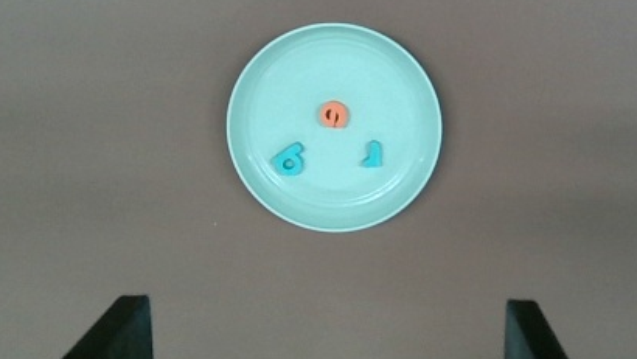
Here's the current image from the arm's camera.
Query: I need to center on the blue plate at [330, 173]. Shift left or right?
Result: left
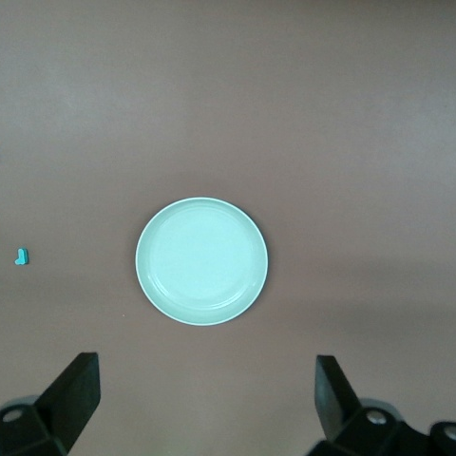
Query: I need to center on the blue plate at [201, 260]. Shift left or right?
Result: left
